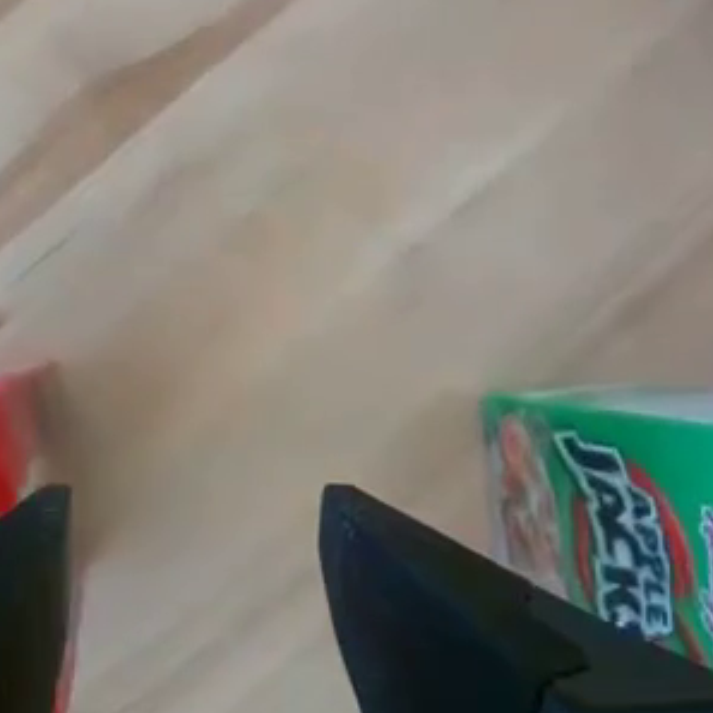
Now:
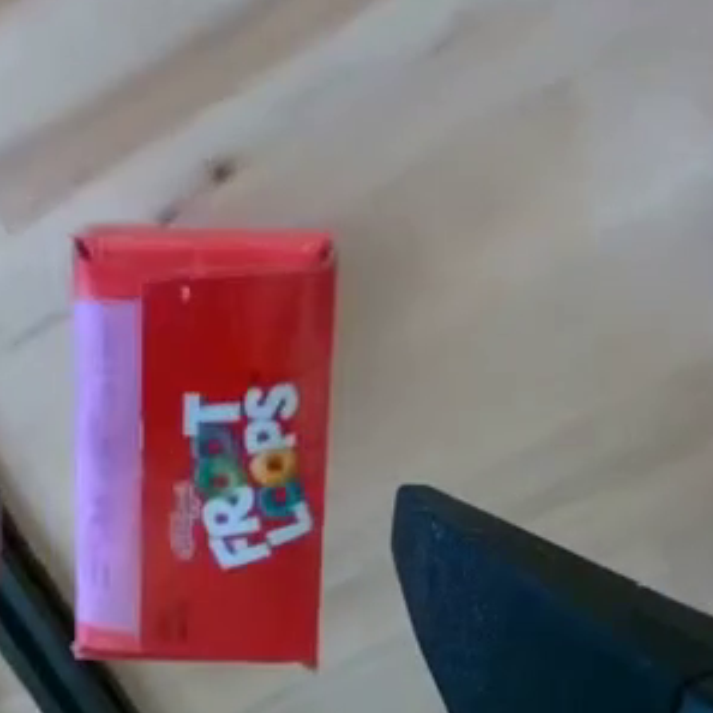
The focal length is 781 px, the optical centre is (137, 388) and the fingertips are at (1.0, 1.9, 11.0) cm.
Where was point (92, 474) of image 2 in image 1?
out of view
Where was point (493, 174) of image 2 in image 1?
[215, 292]
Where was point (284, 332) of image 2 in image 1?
out of view
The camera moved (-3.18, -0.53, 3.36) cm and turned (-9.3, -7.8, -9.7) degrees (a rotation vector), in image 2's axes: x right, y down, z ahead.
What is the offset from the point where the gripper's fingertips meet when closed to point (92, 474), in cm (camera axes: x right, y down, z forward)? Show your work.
Match in image 1: out of view, so can't triangulate
Estimated depth ≈ 12.1 cm
Right of the camera = (x - centre x) * depth / focal length = (92 - 137) * 12.1 / 781 = -0.7 cm
Down from the camera = (y - centre y) * depth / focal length = (474 - 388) * 12.1 / 781 = 1.3 cm
From the fingertips = (right, down, depth) - fingertips = (-0.7, 1.3, 12.1) - (1.0, 1.9, 11.0) = (-1.7, -0.6, 1.1) cm
Would the fingertips close on that exact spot? maybe
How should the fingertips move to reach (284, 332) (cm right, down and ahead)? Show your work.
Match in image 1: out of view, so can't triangulate
Estimated depth ≈ 11.3 cm
Right of the camera = (x - centre x) * depth / focal length = (284 - 137) * 11.3 / 781 = 2.1 cm
Down from the camera = (y - centre y) * depth / focal length = (332 - 388) * 11.3 / 781 = -0.8 cm
From the fingertips = (right, down, depth) - fingertips = (2.1, -0.8, 11.3) - (1.0, 1.9, 11.0) = (1.1, -2.7, 0.3) cm
Would the fingertips close on that exact spot? no
